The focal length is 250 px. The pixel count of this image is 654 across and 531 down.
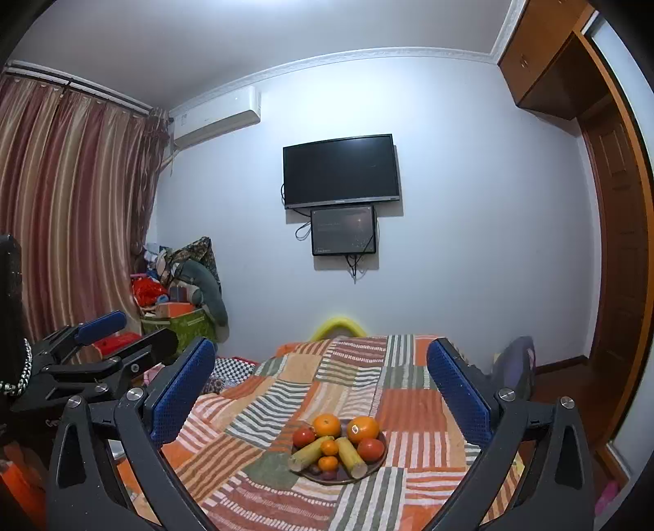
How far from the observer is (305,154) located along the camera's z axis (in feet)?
5.01

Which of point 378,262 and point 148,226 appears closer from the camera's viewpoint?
point 378,262

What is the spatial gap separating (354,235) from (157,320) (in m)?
1.44

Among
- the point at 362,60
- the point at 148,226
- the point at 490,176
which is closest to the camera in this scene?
the point at 490,176

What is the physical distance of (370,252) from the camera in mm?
1483

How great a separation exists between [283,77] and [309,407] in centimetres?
218.0

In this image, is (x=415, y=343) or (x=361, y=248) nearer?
(x=415, y=343)

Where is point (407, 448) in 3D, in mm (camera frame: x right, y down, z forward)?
(178, 358, 394)

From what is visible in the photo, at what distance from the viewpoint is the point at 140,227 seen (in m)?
1.77

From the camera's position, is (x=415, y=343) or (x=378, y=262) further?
(x=378, y=262)

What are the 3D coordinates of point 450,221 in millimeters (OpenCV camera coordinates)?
(811, -308, 1402)

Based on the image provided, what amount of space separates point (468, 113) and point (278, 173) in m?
1.44

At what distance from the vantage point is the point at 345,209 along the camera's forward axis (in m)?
1.49

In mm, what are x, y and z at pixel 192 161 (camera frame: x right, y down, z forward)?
(-1110, -954, 1859)

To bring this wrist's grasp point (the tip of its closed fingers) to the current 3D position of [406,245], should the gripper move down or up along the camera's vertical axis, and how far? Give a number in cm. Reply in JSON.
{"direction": "up", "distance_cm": 19.3}

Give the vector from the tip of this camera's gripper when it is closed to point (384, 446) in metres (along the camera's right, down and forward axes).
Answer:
(0.130, 0.314, 0.276)

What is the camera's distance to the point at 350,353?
83.3 cm

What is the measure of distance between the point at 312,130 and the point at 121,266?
5.719 feet

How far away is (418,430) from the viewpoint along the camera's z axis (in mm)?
447

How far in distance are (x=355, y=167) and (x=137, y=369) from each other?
1552 mm

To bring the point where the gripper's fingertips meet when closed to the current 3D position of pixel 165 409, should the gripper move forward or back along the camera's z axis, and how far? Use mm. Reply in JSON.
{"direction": "back", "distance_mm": 61}

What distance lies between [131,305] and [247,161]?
1.39 m

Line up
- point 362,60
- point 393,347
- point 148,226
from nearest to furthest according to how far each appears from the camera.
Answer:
1. point 393,347
2. point 362,60
3. point 148,226

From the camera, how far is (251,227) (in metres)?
1.75

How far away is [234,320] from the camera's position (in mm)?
1845

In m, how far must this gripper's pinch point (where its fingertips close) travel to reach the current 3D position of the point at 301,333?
1.64

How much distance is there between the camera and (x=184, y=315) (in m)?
1.55
